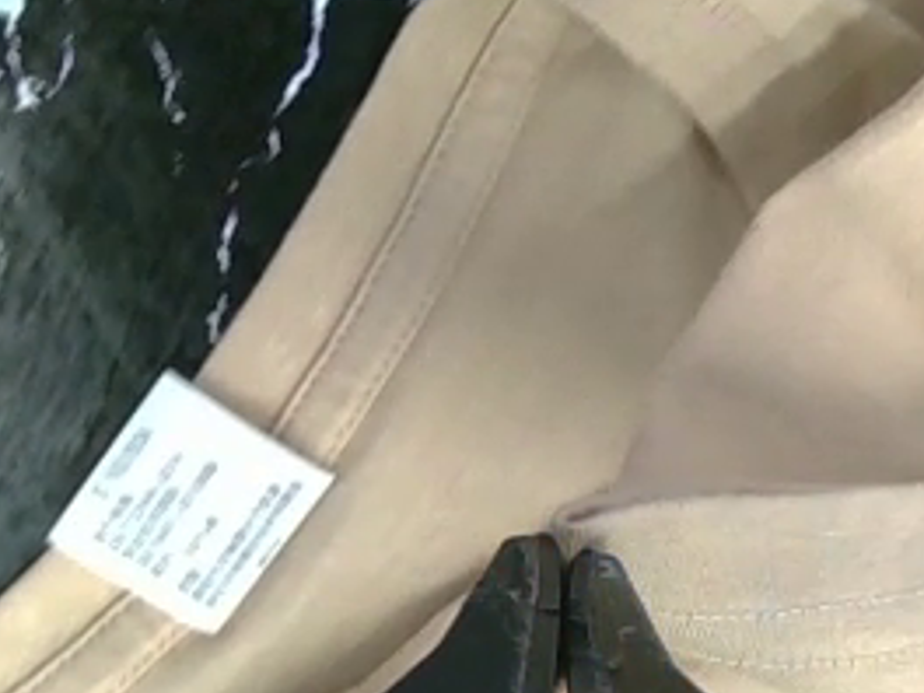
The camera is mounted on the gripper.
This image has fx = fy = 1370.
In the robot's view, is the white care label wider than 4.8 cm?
no
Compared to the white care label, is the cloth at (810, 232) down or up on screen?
up
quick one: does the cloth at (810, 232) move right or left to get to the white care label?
left
